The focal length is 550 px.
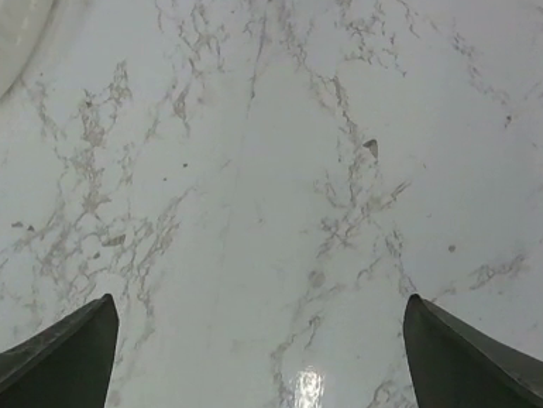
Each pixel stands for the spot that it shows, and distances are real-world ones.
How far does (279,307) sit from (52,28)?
0.42 meters

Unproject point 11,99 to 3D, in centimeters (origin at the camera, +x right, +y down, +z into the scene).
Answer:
(-28.4, -11.4, 60.5)

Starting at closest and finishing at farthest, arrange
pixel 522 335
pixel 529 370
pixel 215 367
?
pixel 529 370, pixel 522 335, pixel 215 367

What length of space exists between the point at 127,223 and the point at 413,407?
28.3 cm

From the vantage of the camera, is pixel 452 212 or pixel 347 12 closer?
pixel 452 212

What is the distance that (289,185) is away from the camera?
0.43 metres

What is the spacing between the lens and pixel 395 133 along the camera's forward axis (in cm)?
41.1

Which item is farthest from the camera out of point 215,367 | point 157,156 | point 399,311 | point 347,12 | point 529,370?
point 157,156

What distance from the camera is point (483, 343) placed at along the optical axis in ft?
0.35

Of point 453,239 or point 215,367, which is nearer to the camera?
point 453,239

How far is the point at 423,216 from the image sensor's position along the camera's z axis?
383 mm

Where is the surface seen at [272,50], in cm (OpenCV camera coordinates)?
(0.1, -13.1, 48.1)

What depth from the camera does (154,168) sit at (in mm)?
493

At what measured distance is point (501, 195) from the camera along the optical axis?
36.7 cm

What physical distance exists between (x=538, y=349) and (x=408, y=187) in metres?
0.14

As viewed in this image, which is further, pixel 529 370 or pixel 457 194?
pixel 457 194

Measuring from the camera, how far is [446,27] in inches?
16.62

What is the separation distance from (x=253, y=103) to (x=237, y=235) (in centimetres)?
11.5

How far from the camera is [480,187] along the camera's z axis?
0.37 meters

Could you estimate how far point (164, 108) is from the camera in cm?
51.1

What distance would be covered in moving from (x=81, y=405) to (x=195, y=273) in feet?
1.07

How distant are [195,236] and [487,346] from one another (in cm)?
36.4

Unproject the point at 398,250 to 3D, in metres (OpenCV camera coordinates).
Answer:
(0.088, 0.033, 0.382)
